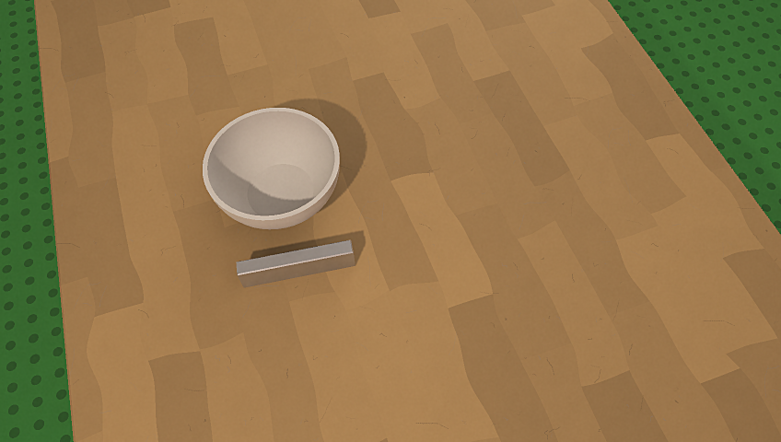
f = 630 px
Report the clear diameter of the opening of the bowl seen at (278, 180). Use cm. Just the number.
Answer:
9
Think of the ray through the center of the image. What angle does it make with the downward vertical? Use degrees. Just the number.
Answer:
30
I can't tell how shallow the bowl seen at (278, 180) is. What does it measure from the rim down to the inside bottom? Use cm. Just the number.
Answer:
4
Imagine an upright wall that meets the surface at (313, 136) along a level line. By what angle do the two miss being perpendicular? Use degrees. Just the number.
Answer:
71
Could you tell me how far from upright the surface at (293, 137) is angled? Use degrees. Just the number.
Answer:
29
